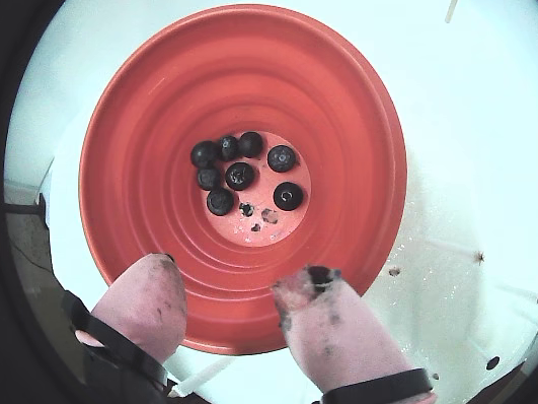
> what is distance of the berry near (239, 176) to the camera
21.2 centimeters, roughly.
> Width of the berry near (239, 176) please.
Around 1.8 centimeters, I'd say.
